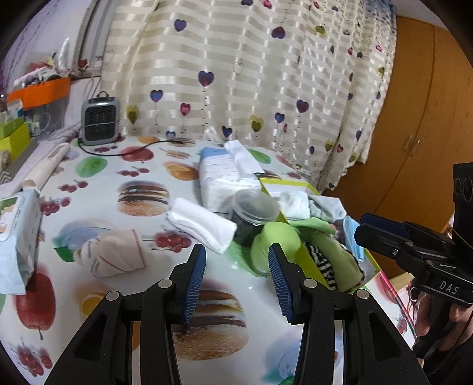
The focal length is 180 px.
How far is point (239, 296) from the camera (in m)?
0.20
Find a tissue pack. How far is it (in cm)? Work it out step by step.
Position in the image: (219, 174)
Opposite edges: (202, 201), (235, 164)
Size in pixels = √((235 − 202)² + (201 − 164)²) = 50 px
Physical size ≈ 8.2 cm
Distance from the camera = focal length × physical size ÷ size in pixels = 180 × 8.2 ÷ 50 = 29.5 cm
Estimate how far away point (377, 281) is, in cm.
25.5
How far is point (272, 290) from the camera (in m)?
0.22
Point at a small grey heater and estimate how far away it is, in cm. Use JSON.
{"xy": [100, 111], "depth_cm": 33.9}
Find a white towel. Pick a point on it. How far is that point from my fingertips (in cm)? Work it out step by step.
Where the fingertips would meet: at (235, 248), depth ≈ 13.1 cm
White towel: at (212, 230), depth ≈ 24.5 cm
Forward = object depth − fingertip depth = 24.5 − 13.1 = 11.4 cm
Right of the fingertips ≈ -3.1 cm
Down from the fingertips ≈ 0.5 cm
Total distance = √(forward² + right² + down²) = √(11.4² + (-3.1)² + 0.5²) = 11.8 cm
